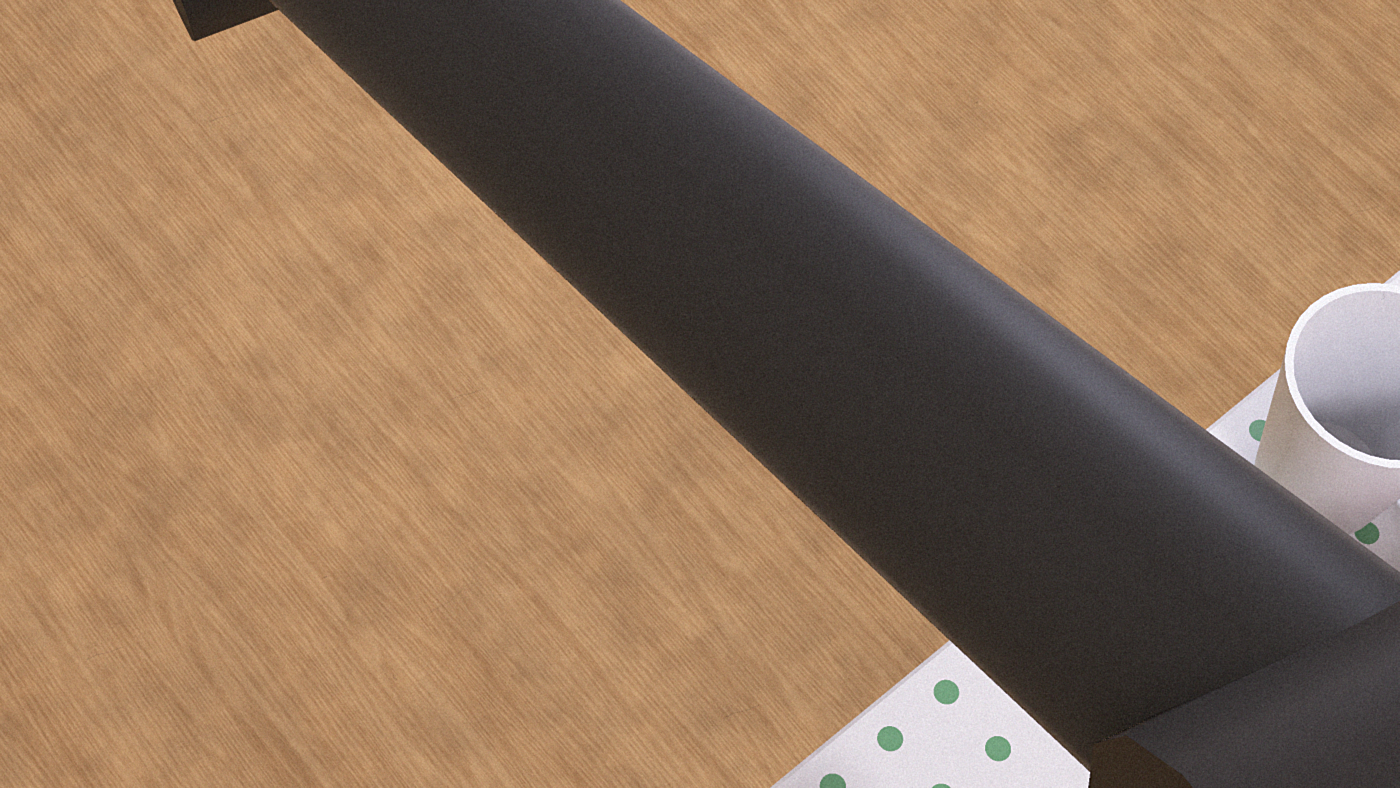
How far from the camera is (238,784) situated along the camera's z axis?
1736 mm

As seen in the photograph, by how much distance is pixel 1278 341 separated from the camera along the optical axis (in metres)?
1.918

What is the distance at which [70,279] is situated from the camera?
1.939m

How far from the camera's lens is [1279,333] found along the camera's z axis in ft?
6.304

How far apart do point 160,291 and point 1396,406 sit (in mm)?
1335

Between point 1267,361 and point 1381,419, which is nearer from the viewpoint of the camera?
point 1381,419

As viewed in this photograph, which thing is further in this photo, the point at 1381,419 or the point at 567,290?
the point at 567,290

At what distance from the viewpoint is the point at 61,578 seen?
1813 mm

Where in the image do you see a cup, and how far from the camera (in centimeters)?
[1345, 401], 86.2 centimeters

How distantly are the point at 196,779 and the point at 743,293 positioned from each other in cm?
144.3

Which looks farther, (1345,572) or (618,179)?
(618,179)

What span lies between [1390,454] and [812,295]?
538mm

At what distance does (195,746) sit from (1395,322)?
120.0 centimetres

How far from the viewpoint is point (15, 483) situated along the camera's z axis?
185.1 cm

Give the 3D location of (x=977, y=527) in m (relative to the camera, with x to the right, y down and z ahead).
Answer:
(0.045, 0.022, 0.348)

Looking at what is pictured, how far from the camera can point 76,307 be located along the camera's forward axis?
1.926m

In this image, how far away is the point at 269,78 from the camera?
6.677 feet

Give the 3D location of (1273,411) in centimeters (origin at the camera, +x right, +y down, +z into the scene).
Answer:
(22.0, 0.7, 81.6)
